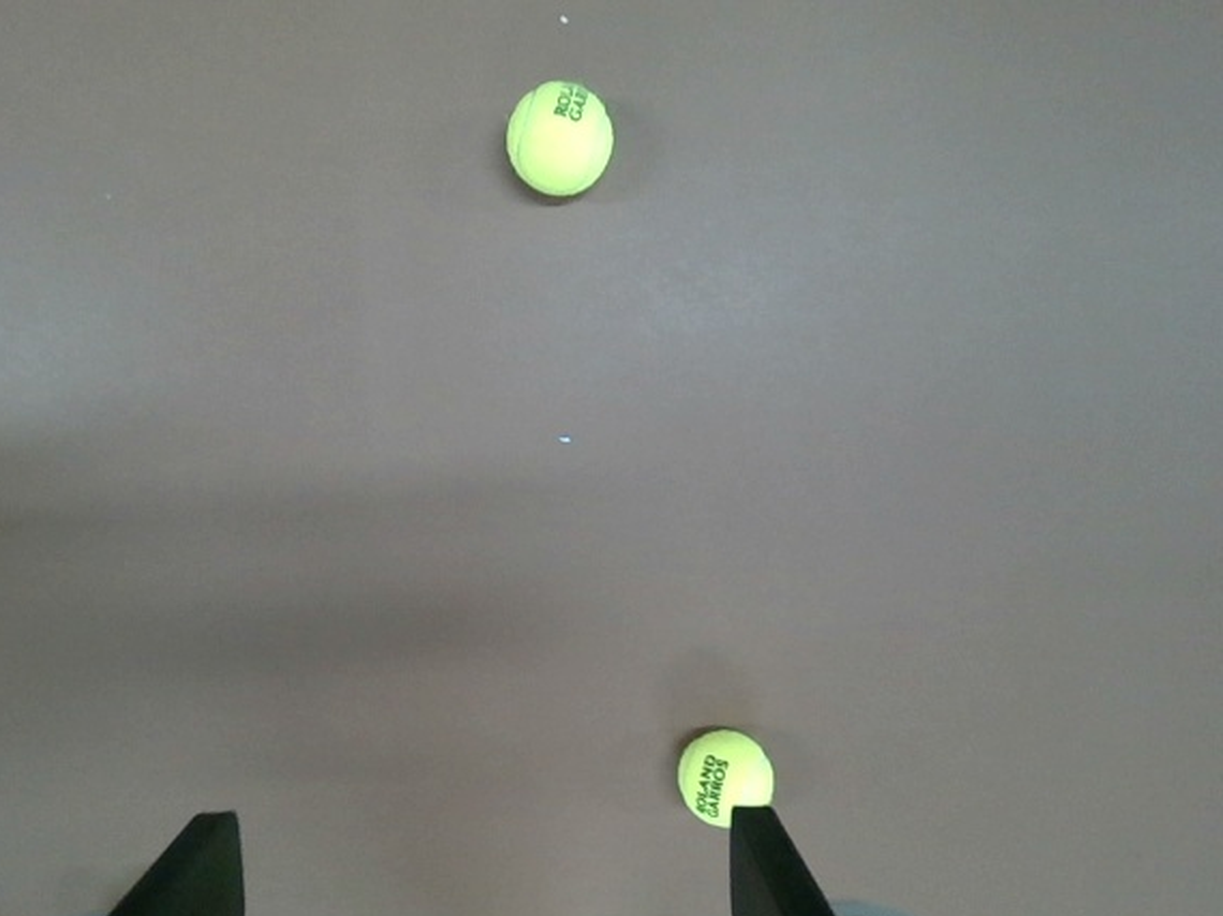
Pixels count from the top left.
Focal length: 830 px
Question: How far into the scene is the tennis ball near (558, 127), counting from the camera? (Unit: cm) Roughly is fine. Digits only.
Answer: 51

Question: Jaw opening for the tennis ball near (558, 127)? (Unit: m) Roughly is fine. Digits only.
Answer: 0.07

